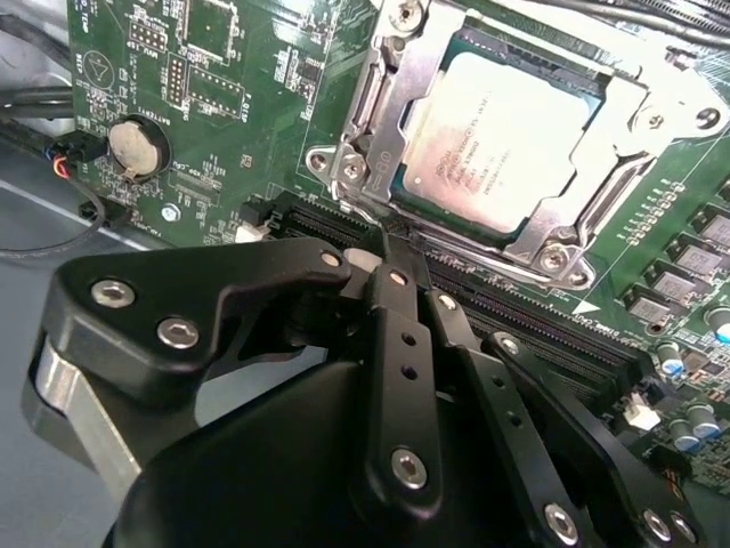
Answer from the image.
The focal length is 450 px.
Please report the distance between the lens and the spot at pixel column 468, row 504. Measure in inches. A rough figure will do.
3
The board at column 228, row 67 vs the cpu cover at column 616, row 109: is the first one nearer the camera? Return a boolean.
False
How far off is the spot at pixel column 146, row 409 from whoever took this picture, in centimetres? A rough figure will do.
7
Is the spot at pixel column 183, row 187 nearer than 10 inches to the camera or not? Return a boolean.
True
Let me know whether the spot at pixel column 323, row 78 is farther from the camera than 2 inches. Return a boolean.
True
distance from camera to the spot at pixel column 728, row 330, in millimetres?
135
